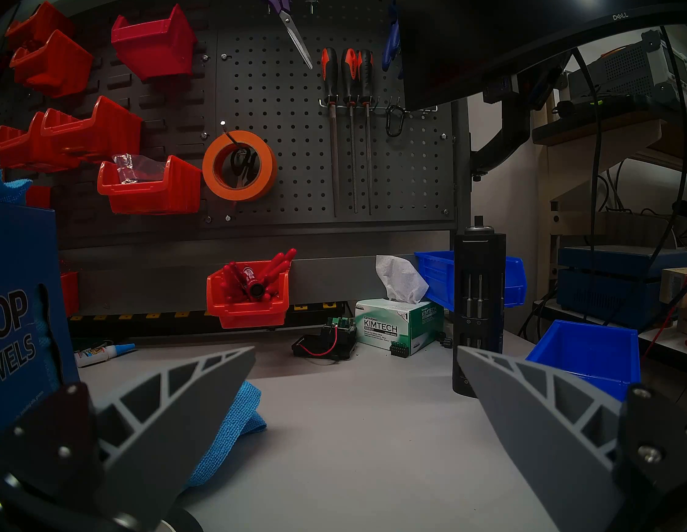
What's the spatial distance between the surface at (189, 313) and the surface at (202, 55)? A rough figure will do. Say it as you would aloud. Nineteen inches
Kindly provide the distance between the surface at (513, 381) and the surface at (361, 173). A rough figure will do. Say it as you would aloud. Twenty-one inches
Checking: how far is the surface at (346, 27) from the surface at (205, 334)? A rough figure will do. Say it as you would aloud. Twenty-seven inches
I want the one farther from the camera, the surface at (513, 381) or the surface at (189, 313). The surface at (189, 313)
